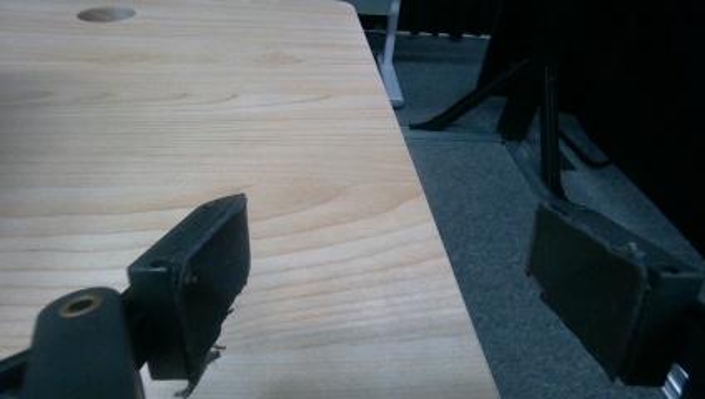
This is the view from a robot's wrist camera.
[INFO] depth of the surface at (59, 198) (m): 0.168
[INFO] measured distance the surface at (361, 276) to the surface at (73, 286) (m): 0.110
[INFO] farther object (the surface at (221, 351) | the surface at (484, 175)): surface at (484, 175)
[INFO] nearer of the surface at (542, 331) and the surface at (361, 276): surface at (361, 276)
